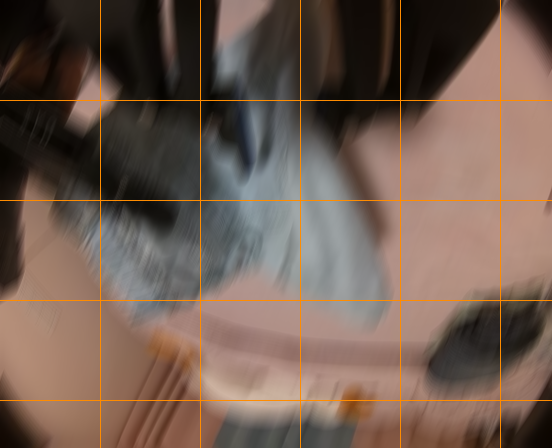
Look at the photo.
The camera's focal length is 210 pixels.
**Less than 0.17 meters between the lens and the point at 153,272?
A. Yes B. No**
A. Yes

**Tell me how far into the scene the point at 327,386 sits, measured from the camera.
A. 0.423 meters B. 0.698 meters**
A. 0.423 meters

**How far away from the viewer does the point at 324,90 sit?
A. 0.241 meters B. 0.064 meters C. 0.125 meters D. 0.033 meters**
B. 0.064 meters

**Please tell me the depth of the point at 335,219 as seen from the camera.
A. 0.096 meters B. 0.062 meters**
A. 0.096 meters

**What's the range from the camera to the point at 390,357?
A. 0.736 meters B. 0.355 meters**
B. 0.355 meters

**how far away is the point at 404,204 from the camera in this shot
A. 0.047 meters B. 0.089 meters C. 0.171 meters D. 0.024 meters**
C. 0.171 meters

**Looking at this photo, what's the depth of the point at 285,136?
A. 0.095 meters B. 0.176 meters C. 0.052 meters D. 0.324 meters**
A. 0.095 meters

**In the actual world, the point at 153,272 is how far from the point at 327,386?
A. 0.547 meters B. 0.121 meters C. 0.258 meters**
A. 0.547 meters

